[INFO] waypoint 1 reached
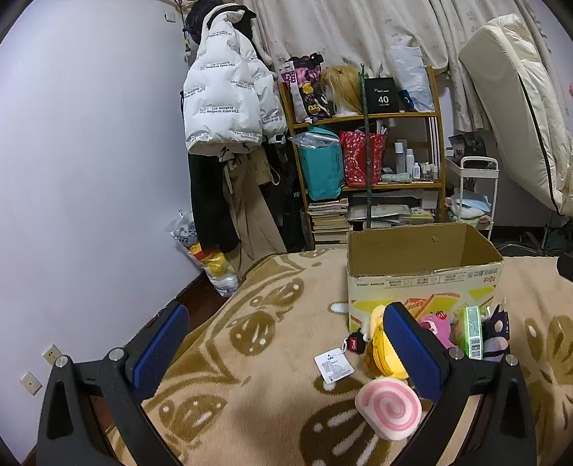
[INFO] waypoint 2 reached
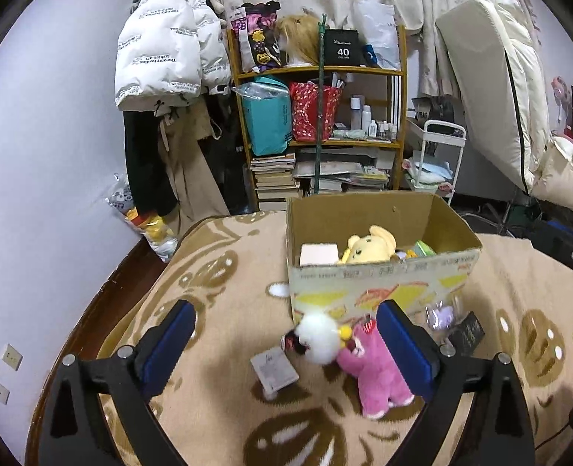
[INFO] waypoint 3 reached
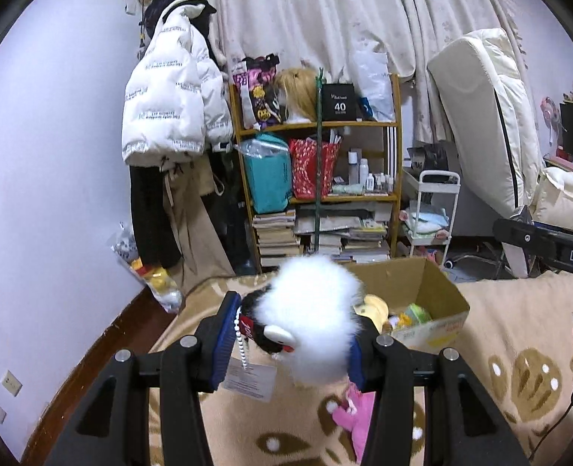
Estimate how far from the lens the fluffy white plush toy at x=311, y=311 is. about 8.2 cm
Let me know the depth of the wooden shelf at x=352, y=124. about 83.5 cm
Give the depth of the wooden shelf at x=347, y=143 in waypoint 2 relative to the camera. about 89.4 cm
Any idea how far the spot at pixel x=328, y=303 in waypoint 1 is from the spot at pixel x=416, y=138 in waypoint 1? about 109.0 cm
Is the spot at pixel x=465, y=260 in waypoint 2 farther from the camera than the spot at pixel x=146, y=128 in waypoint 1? no
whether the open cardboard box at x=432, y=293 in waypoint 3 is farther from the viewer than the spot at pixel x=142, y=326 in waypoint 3 no
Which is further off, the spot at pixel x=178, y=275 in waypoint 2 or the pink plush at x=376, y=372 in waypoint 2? the spot at pixel x=178, y=275 in waypoint 2
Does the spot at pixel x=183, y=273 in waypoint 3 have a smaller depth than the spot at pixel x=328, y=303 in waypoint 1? no
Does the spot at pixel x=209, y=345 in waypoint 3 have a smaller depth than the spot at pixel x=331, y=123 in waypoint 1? yes
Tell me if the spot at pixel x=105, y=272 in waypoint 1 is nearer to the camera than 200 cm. yes
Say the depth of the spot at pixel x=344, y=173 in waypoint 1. about 101.2 cm
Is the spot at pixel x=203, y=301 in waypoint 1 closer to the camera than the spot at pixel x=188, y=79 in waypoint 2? no
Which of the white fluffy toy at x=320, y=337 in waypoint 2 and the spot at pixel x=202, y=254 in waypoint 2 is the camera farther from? the spot at pixel x=202, y=254 in waypoint 2
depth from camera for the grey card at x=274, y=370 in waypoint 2 about 22.8 cm
